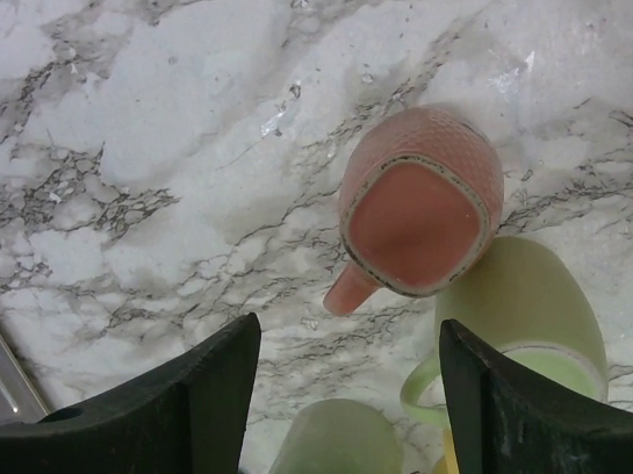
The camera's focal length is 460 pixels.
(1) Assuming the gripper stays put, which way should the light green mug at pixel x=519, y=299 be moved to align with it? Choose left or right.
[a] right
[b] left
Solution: [b] left
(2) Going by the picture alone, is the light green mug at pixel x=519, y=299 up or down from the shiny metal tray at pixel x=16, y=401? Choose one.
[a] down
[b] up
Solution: [b] up
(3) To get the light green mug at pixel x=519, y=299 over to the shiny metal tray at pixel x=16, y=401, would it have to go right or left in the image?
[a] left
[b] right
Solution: [a] left
